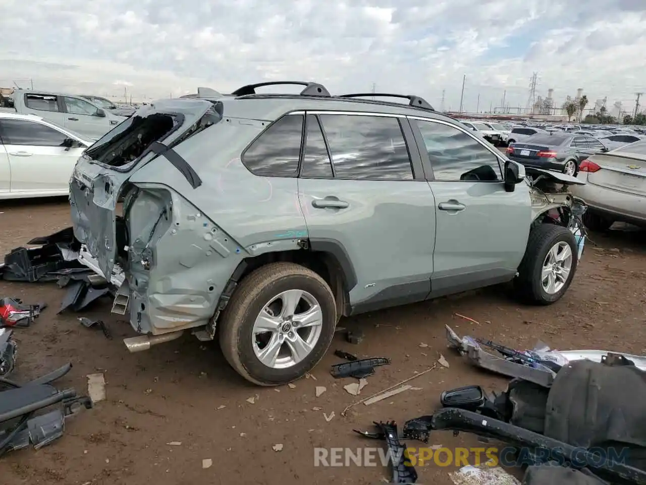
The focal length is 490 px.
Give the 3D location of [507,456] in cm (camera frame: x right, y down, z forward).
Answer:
(104, 121, 279)

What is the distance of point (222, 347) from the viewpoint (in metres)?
3.15

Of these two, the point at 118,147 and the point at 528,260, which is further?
the point at 528,260

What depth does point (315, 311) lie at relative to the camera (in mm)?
3371

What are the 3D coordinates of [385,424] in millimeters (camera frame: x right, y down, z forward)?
(391, 1128, 3068)

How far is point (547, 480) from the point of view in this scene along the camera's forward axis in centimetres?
217

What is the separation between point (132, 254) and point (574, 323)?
4023mm

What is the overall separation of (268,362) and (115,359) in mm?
1272

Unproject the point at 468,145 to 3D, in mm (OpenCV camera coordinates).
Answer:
(1243, -832, 4227)

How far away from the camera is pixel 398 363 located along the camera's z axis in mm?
3838

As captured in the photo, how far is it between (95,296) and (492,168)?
3.72 metres

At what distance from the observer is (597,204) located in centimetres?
743

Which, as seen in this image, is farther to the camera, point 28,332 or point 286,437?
point 28,332

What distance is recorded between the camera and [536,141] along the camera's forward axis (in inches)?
625

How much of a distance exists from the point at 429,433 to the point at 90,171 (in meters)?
2.90

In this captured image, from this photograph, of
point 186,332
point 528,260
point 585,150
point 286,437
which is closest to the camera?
point 286,437

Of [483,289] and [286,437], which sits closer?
[286,437]

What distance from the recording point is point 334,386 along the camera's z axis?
349 cm

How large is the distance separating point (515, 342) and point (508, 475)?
180cm

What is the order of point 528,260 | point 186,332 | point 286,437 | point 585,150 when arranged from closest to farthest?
point 286,437 < point 186,332 < point 528,260 < point 585,150

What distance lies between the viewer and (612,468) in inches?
89.9

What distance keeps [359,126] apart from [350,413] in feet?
6.62

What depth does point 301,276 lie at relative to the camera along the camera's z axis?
323 centimetres
